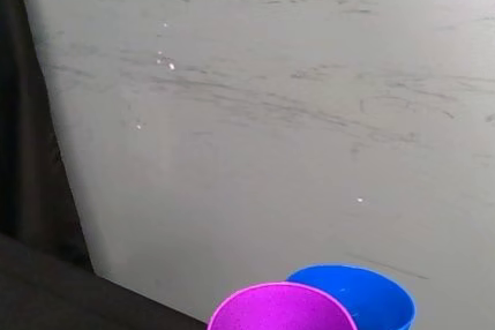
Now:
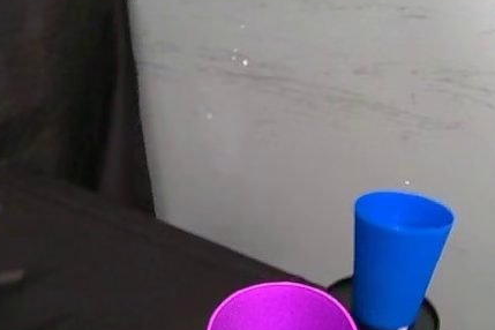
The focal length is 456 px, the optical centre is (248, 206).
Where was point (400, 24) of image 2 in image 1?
[342, 21]
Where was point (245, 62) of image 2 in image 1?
[171, 66]
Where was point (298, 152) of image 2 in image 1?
[238, 167]
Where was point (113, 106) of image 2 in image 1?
[28, 120]
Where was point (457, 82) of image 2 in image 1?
[410, 87]
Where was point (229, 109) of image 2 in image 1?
[158, 119]
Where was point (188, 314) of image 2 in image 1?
out of view
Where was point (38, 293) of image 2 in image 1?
out of view
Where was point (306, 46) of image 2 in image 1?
[238, 47]
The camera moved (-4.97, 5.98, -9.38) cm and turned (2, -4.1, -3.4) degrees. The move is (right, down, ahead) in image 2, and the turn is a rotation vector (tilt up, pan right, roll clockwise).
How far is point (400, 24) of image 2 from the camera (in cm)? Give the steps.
Same point in image 1: (342, 21)
Lens distortion: small
Corrected for the turn = (342, 21) rotated by (-2, 4.1, 3.4) degrees = (386, 43)
Parallax in y = 43 - 24 = 19 px
Pixels from centre = 43 - 206 = -163 px
Depth = (focal length * move down - pixels from centre * move ahead) / parallax = (456 * 5.98 - (-163) * (-9.38)) / 19 = (2726.88 - 1528.94) / 19 = 1197.94 / 19 = 63.0 cm
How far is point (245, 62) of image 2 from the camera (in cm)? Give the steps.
Same point in image 1: (171, 66)
Lens distortion: small
Corrected for the turn = (171, 66) rotated by (-2, 4.1, 3.4) degrees = (213, 81)
Parallax in x = 213 - 245 = -32 px
Pixels from centre = 213 - 248 = -35 px
Depth = (focal length * move right - pixels from centre * move ahead) / parallax = (456 * (-4.97) - (-35) * (-9.38)) / (-32) = (-2266.32 - 328.3) / (-32) = -2594.62 / (-32) = 81.1 cm
